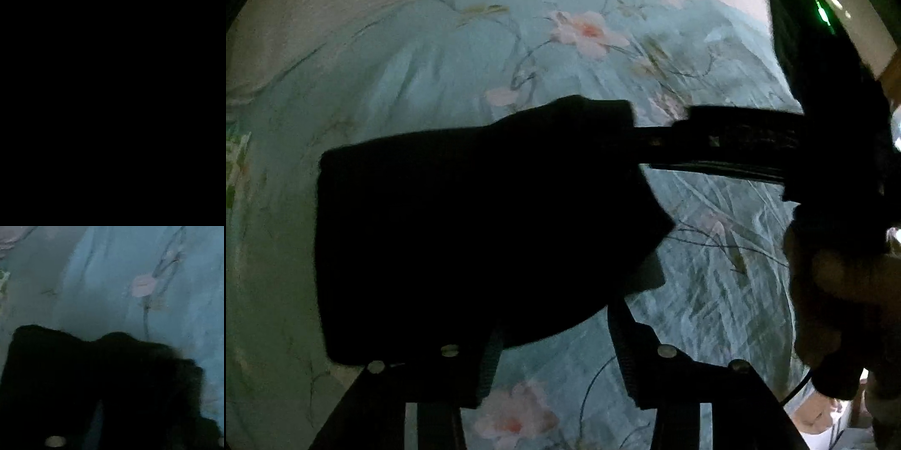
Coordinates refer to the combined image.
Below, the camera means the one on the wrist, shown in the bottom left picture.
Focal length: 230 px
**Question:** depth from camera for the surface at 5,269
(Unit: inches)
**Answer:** 24.0 inches.

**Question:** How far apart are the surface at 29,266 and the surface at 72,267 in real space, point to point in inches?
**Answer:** 7.4 inches.

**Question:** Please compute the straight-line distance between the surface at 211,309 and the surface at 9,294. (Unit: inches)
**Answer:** 20.1 inches.

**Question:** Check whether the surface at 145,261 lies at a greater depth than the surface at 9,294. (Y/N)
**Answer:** N.

